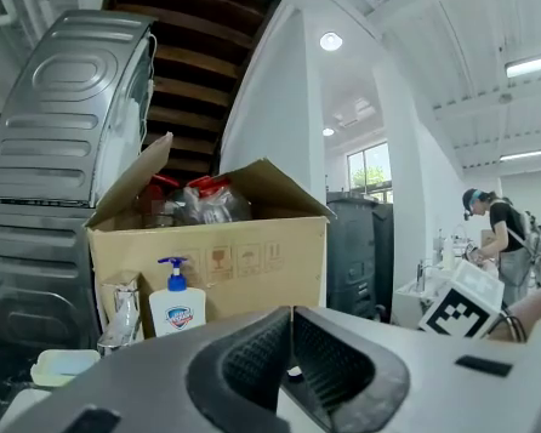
Which has the larger distance to the camera, the point at (x=328, y=241) or the point at (x=221, y=132)? Use a full sentence.
Ranking the point at (x=328, y=241) and the point at (x=221, y=132) by depth, the farther comes out as the point at (x=221, y=132).
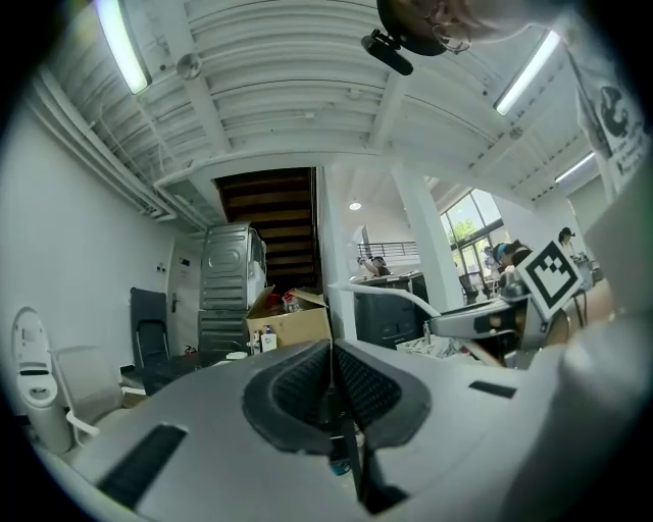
Which has the larger distance to the camera, the point at (x=291, y=270) or the point at (x=202, y=155)? Use a full sentence.
Ranking the point at (x=291, y=270) and the point at (x=202, y=155) by depth, the farther comes out as the point at (x=291, y=270).
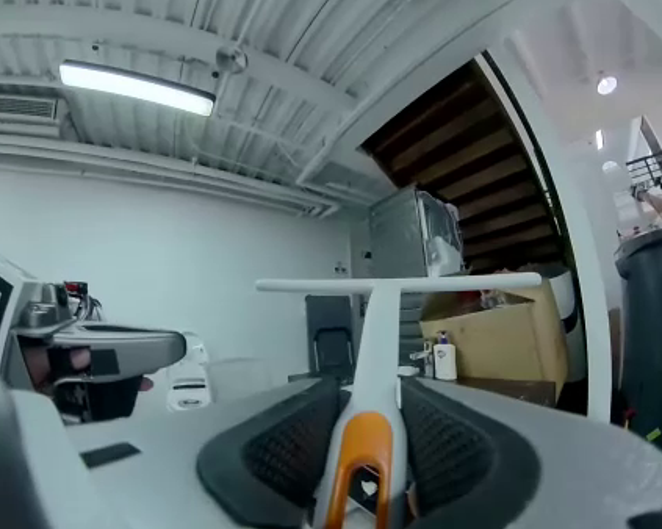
Which has the larger distance to the camera, the point at (x=334, y=265) or the point at (x=492, y=326)? Use a full sentence.
Ranking the point at (x=334, y=265) and the point at (x=492, y=326) by depth, the farther comes out as the point at (x=334, y=265).
